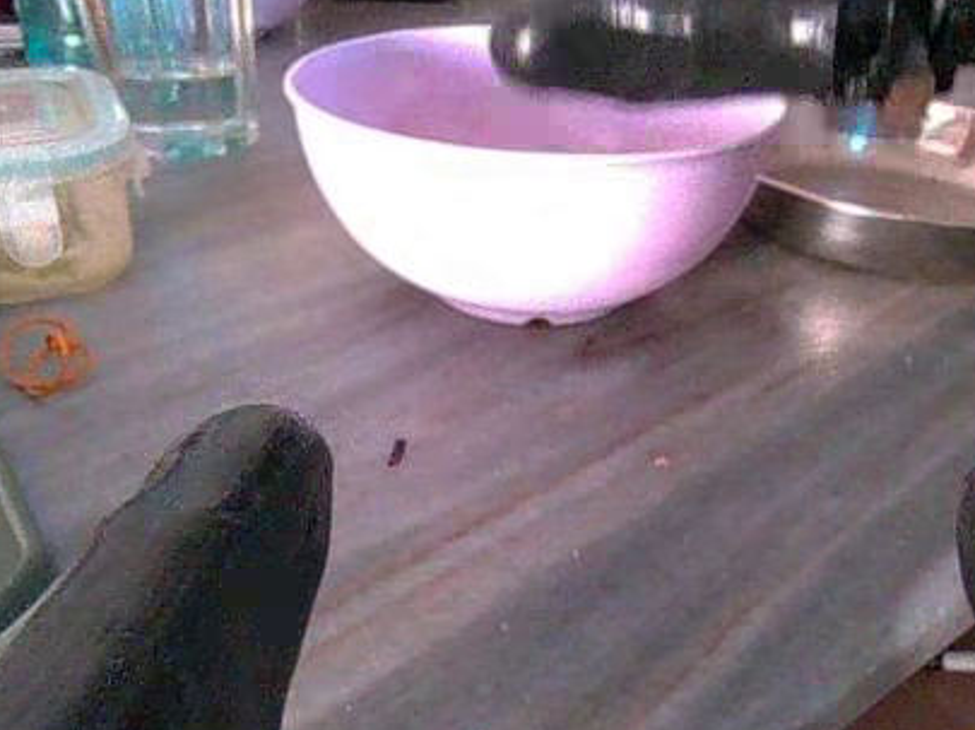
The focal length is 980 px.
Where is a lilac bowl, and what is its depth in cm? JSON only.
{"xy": [523, 203], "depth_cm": 23.4}
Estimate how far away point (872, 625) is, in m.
0.20
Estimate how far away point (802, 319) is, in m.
0.31
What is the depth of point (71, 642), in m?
0.06
